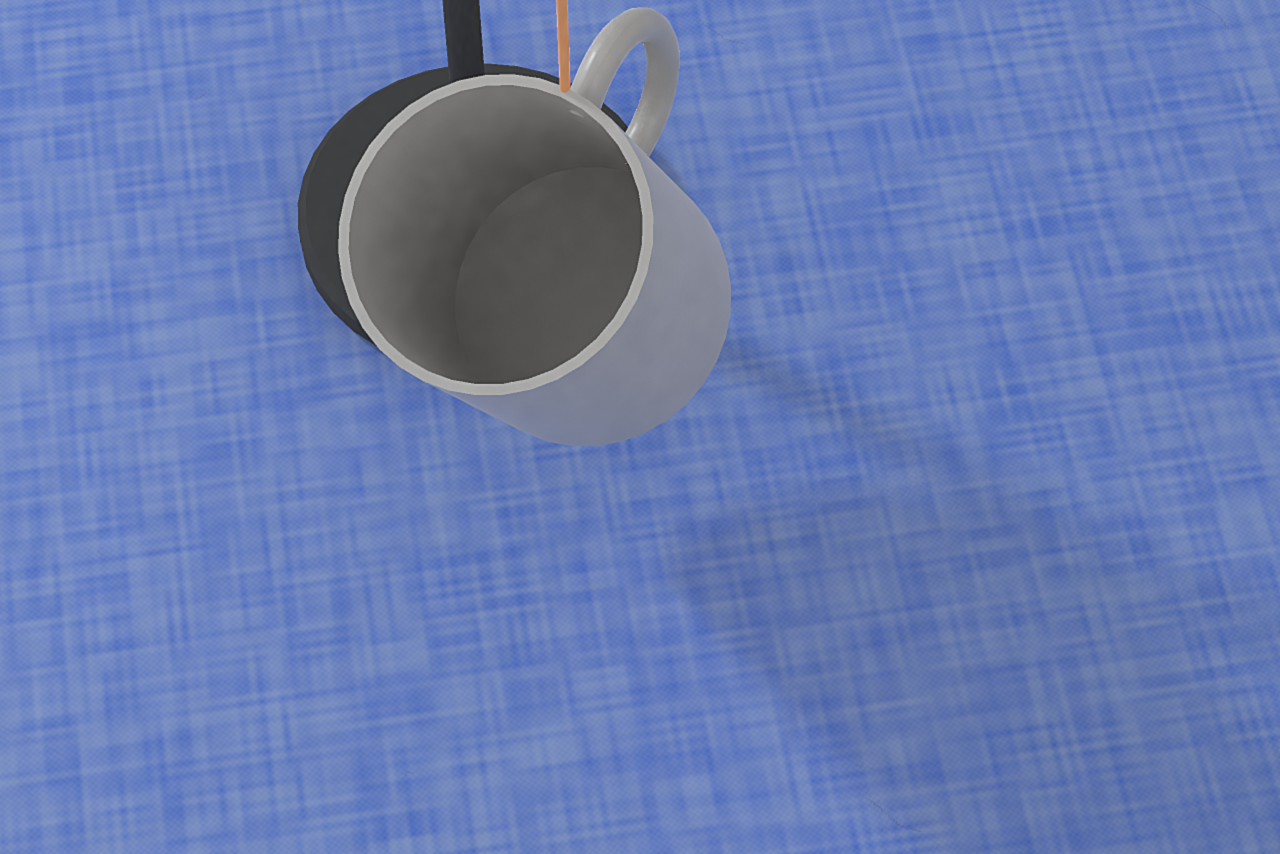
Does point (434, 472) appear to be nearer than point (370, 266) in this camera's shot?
No

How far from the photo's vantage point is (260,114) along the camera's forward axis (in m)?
1.072

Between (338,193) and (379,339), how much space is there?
7.71 inches

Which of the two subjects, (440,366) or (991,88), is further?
(991,88)

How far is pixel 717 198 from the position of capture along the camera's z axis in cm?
105.3

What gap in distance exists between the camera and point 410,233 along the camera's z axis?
0.909 meters

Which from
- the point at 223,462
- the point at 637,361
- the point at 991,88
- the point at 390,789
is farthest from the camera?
the point at 991,88

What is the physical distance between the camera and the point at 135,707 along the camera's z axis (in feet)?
3.124

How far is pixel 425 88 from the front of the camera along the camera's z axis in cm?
106.0

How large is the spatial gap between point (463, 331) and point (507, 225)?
0.036m

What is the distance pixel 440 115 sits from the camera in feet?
2.850

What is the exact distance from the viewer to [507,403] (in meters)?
0.858

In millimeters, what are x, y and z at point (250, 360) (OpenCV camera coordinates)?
(-129, -22, 1019)

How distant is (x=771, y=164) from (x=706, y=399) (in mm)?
98

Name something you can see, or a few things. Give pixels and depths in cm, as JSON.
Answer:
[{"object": "mug", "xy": [540, 249], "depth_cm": 95.6}]

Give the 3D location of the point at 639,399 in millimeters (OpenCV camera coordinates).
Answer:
(0, -8, 904)

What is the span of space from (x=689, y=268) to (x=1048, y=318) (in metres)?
0.187

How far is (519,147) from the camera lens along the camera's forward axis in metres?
0.922
